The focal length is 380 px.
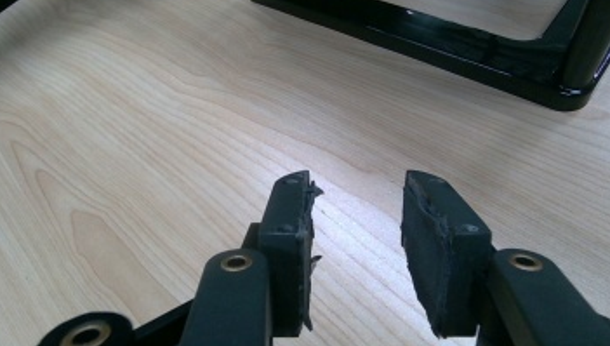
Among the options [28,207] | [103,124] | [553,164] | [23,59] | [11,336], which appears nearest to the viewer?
[553,164]

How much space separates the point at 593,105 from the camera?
0.638 ft

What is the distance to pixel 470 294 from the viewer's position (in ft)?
0.244

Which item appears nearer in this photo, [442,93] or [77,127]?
[442,93]

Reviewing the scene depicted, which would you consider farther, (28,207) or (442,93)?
(28,207)

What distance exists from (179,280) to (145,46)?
0.221m

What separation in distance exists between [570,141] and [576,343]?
176 millimetres

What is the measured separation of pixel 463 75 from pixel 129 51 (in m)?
0.274

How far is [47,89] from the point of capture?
1.110 ft

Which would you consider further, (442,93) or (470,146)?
(442,93)

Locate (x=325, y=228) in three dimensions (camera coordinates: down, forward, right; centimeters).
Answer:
(3.0, 20.0, 1.1)

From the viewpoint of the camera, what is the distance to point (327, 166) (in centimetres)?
22.0

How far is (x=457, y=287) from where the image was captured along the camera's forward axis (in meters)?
0.074

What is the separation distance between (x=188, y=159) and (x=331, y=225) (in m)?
0.110

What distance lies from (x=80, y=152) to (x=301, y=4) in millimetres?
196

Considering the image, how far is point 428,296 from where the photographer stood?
83 millimetres

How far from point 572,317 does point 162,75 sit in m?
0.311

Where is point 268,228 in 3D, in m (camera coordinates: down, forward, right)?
(0.011, 0.076, -0.007)

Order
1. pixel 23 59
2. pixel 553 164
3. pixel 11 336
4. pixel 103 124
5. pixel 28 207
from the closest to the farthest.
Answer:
pixel 553 164 < pixel 11 336 < pixel 28 207 < pixel 103 124 < pixel 23 59

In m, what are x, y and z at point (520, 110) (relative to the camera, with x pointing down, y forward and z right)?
(-0.035, 0.205, 0.121)

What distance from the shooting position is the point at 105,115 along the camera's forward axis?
0.982ft

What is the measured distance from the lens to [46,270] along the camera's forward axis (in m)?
0.236

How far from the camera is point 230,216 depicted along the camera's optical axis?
0.723 ft
